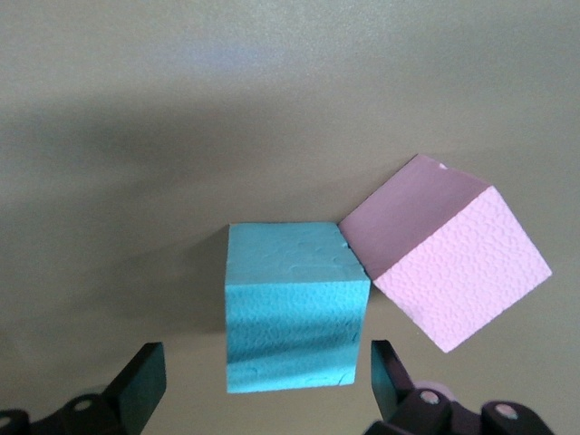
1. what in-plane offset gets the end effector aligned with the light blue block in the wrist cam view
Options: right 1.3 cm and up 3.7 cm | right 1.3 cm and down 3.7 cm
right 1.3 cm and up 3.7 cm
2. Where do I need to move, side to side and up and down, to be pointing at the pink cube?
Options: right 6.7 cm and down 5.5 cm | left 6.7 cm and down 5.5 cm | left 6.7 cm and up 5.5 cm | right 6.7 cm and up 5.5 cm
right 6.7 cm and up 5.5 cm
